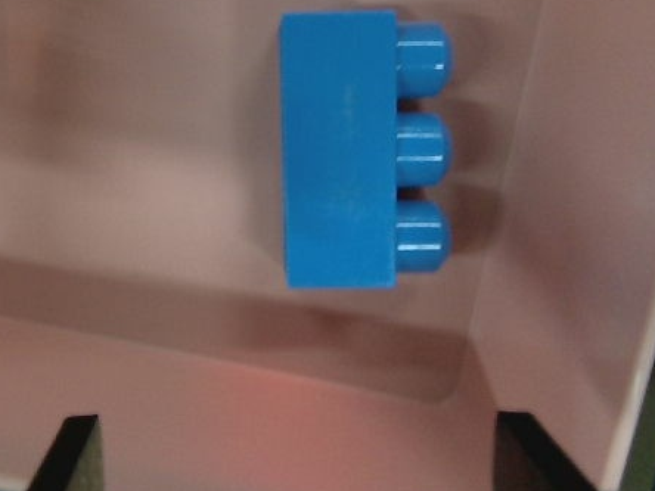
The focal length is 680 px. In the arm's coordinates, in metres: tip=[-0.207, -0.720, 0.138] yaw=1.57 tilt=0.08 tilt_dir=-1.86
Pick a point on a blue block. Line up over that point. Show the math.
Blue block: pixel (351, 152)
Where the gripper would land: (301, 292)
Error right in the picture ≈ 0.018 m
Error up in the picture ≈ 0.060 m
Picture right, in the arm's axes = (cos(yaw), sin(yaw)) = (cos(1.57), sin(1.57)) = (0.001, 1.000)
Picture up, in the arm's axes = (-sin(yaw), cos(yaw)) = (-1.000, 0.001)
Move = error right × picture right + error up × picture up = 0.018 × (0.001, 1.000) + 0.060 × (-1.000, 0.001) = (-0.060, 0.018) m
Target = tip + move = (-0.207, -0.720) + (-0.060, 0.018) = (-0.267, -0.702) m
Length of the move = √((-0.060)² + 0.018²) = 0.063 m
Lined up to begin with (within 0.02 m)? 0.063 ≥ 0.02, so no
